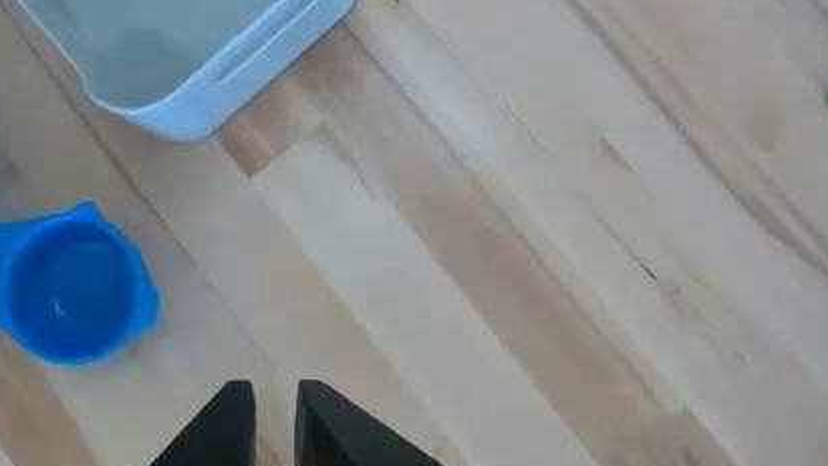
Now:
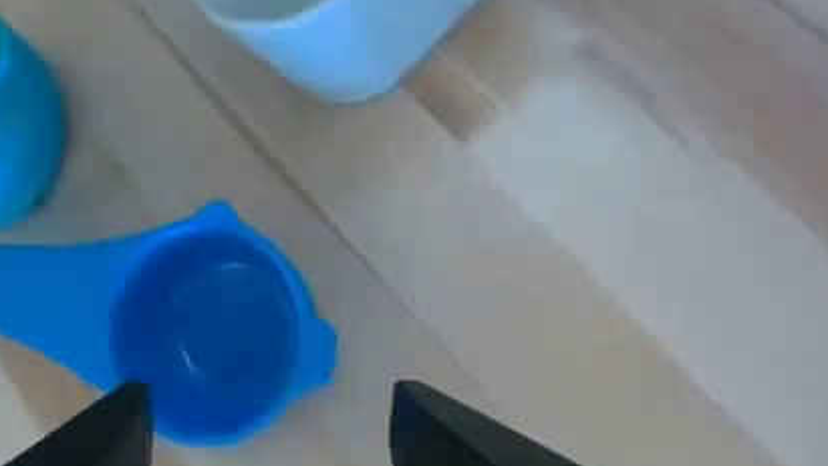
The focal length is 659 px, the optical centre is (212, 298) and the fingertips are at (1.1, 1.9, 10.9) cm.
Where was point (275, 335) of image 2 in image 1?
[118, 294]
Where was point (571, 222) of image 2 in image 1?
[310, 236]
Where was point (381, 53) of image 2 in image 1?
[199, 118]
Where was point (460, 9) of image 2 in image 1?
[253, 91]
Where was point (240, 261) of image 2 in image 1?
[99, 242]
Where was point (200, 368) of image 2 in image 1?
[65, 312]
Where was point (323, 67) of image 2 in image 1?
[162, 124]
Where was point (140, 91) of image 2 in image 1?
[31, 112]
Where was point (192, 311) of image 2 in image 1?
[62, 274]
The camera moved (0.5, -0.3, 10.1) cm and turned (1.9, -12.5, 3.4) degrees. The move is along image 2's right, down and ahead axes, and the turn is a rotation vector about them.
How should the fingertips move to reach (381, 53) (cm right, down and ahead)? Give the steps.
Match in image 1: (199, 118)
Lens distortion: small
Without the rotation = (199, 118) rotated by (-1.9, 12.5, -3.4) degrees = (334, 135)
Parallax in y = 135 - 53 = 82 px
Pixels from centre = 135 - 298 = -163 px
Depth = (focal length · move down - pixels from centre · move ahead) / parallax = (659 · (-0.3) - (-163) · 10.1) / 82 = (-197.7 - (-1646.3)) / 82 = 1448.6 / 82 = 17.7 cm
Right of the camera = (x - centre x) · depth / focal length = (381 - 212) · 17.7 / 659 = 4.5 cm
Down from the camera = (y - centre y) · depth / focal length = (53 - 298) · 17.7 / 659 = -6.6 cm
Offset = (right, down, depth) - fingertips = (4.5, -6.6, 17.7) - (1.1, 1.9, 10.9) = (3.4, -8.5, 6.8) cm
If I closed now, would that point be between the fingertips? no
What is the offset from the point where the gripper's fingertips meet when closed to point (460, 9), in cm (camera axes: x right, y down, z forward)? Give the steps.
Match in image 1: (253, 91)
Lens distortion: small
Without the rotation = (253, 91) rotated by (-1.9, 12.5, -3.4) degrees = (388, 101)
Parallax in y = 101 - 9 = 92 px
Pixels from centre = 101 - 298 = -197 px
Depth = (focal length · move down - pixels from centre · move ahead) / parallax = (659 · (-0.3) - (-197) · 10.1) / 92 = (-197.7 - (-1989.7)) / 92 = 1792 / 92 = 19.5 cm
Right of the camera = (x - centre x) · depth / focal length = (460 - 212) · 19.5 / 659 = 7.3 cm
Down from the camera = (y - centre y) · depth / focal length = (9 - 298) · 19.5 / 659 = -8.6 cm
Offset = (right, down, depth) - fingertips = (7.3, -8.6, 19.5) - (1.1, 1.9, 10.9) = (6.2, -10.5, 8.6) cm
If I closed now, would that point be between the fingertips? no
